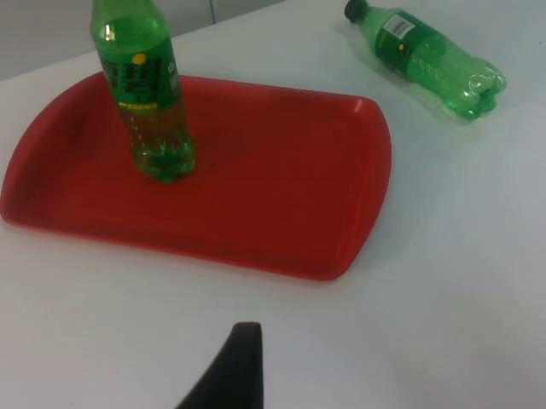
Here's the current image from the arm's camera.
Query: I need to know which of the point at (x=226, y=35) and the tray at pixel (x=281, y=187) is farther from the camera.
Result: The point at (x=226, y=35).
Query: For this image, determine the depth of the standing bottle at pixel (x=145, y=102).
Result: 46.6 cm.
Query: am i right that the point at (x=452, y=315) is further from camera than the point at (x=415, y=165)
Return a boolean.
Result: False
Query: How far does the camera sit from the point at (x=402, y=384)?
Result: 40.1 cm.
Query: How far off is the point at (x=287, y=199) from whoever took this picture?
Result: 52.2 cm.
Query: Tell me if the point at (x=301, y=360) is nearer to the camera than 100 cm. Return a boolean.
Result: True
